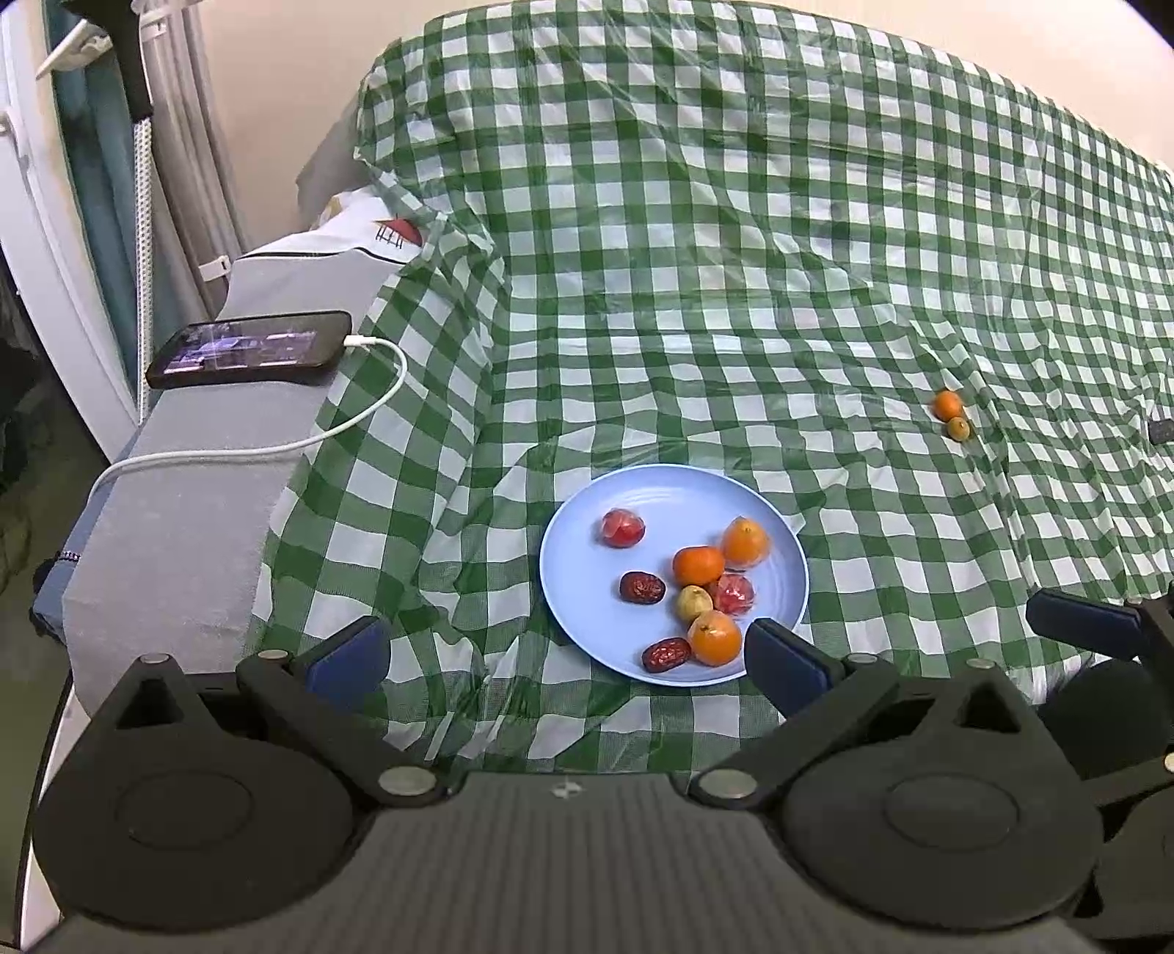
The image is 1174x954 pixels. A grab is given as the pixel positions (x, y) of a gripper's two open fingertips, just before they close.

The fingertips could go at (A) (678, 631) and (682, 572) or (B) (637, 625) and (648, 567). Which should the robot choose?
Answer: B

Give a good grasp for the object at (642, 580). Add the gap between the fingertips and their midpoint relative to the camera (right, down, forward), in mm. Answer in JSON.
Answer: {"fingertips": [[637, 562], [639, 628]], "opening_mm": 57, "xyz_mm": [50, 76, 394]}

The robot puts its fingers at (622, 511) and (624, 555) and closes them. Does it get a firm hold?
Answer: Yes

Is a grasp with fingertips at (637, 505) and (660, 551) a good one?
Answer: No

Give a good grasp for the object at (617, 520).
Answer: [[589, 523], [657, 540]]

